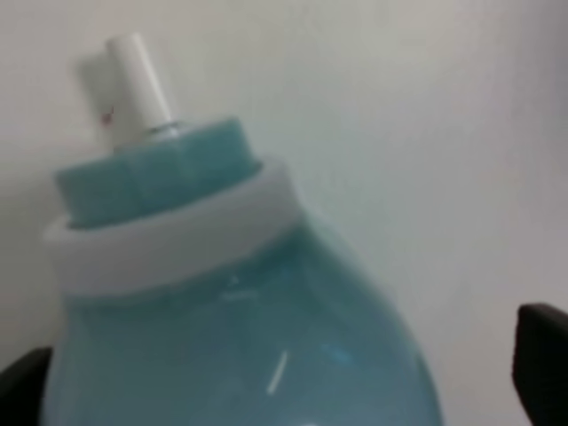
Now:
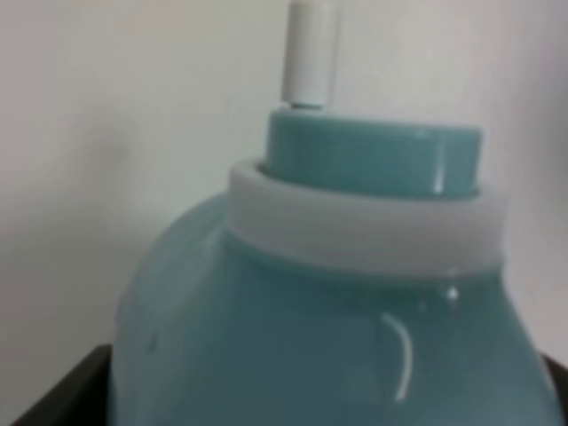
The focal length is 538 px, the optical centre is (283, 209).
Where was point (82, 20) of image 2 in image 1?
out of view
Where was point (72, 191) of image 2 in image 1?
out of view
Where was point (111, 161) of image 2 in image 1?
out of view
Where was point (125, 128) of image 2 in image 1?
out of view
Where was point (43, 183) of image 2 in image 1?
out of view
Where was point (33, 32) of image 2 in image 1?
out of view
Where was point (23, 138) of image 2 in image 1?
out of view
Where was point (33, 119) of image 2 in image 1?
out of view
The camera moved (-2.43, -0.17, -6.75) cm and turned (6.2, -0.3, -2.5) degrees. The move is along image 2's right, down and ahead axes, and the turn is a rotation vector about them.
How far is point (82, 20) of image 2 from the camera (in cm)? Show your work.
Same point in image 1: out of view, so can't triangulate
Estimated depth ~ 15.9 cm
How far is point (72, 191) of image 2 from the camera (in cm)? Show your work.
Same point in image 1: out of view, so can't triangulate
Estimated depth ~ 16.1 cm
